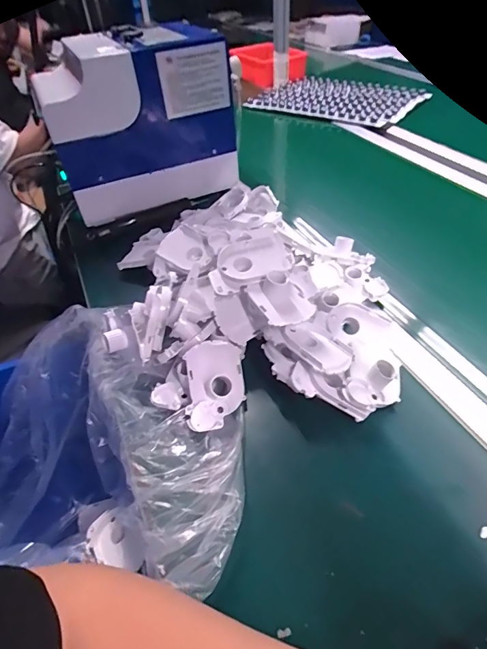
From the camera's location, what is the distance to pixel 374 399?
0.442 m

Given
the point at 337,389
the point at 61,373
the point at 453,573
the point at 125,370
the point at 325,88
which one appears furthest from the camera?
the point at 325,88

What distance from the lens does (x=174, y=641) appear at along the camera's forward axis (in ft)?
0.882

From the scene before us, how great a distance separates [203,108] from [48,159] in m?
0.290

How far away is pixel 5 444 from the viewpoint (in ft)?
2.363

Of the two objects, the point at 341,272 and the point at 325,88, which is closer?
the point at 341,272

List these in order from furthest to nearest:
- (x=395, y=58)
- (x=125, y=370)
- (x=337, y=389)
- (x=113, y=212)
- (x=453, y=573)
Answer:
(x=395, y=58), (x=113, y=212), (x=125, y=370), (x=337, y=389), (x=453, y=573)

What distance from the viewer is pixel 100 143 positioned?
637 millimetres

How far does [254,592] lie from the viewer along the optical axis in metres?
0.337

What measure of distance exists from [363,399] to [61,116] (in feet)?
1.927

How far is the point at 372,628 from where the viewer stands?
315 millimetres

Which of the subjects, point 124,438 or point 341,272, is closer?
point 124,438

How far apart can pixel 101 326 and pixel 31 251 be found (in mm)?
606

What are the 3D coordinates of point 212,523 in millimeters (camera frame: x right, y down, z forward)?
(-29, 186, 368)

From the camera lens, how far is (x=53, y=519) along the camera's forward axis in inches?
29.51

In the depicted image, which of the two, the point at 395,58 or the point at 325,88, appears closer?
the point at 325,88

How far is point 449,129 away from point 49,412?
173.2cm

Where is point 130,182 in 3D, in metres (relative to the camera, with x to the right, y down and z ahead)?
(-0.201, -0.253, 0.703)

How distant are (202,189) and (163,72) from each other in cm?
20.8

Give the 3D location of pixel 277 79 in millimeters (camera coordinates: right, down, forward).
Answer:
(111, -790, 1272)

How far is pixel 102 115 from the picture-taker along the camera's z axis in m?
0.711

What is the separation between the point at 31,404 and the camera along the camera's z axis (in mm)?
693

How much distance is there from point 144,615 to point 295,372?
260 millimetres
